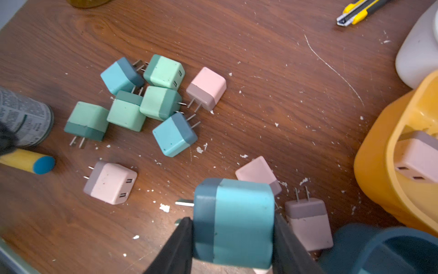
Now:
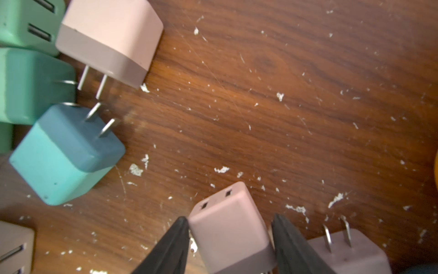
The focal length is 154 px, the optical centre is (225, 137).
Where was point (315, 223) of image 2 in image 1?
[292, 193]
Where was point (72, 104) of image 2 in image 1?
[182, 113]
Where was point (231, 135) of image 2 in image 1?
[251, 140]
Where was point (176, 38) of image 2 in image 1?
[229, 92]
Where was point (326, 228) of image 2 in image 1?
[297, 192]
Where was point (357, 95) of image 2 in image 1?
[314, 129]
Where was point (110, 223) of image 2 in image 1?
[180, 176]
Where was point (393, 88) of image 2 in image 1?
[332, 129]
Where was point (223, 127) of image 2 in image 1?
[247, 135]
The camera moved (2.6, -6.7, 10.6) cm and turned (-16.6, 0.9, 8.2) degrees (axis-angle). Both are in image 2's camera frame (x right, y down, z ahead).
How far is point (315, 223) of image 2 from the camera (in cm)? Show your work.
Same point in image 1: (292, 193)
Lens distortion: small, but non-square pixels can throw off triangulation
Depth: about 11.5 cm
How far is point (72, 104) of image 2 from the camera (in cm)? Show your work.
Same point in image 1: (182, 113)
Lens distortion: small
Without the rotation = (182, 113) rotated by (16.6, -0.9, -8.2) degrees = (169, 71)
Disparity in x = 169 - 72 = 97 px
Pixels from centre = 169 - 225 = -56 px
Depth = (focal length * move right - pixels from centre * move ahead) / disparity = (154 * 2.6 - (-56) * 10.6) / 97 = (400.4 - (-593.6)) / 97 = 994 / 97 = 10.2 cm
